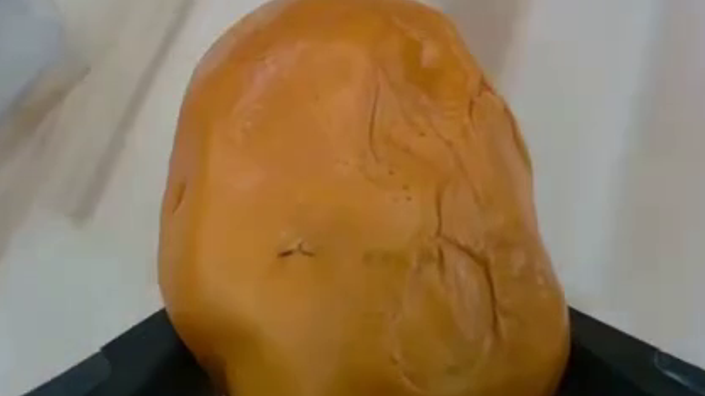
The spot at x=340, y=280 is at a depth of 7.0 centimeters.
Comparing the spot at x=584, y=36 with the spot at x=48, y=251, the nearer to the camera is the spot at x=48, y=251.
From the viewpoint of this photo, the spot at x=32, y=280 is 15.4 centimeters away.
Comparing the spot at x=636, y=97 and the spot at x=661, y=385, the smaller distance from the camera belongs to the spot at x=661, y=385.
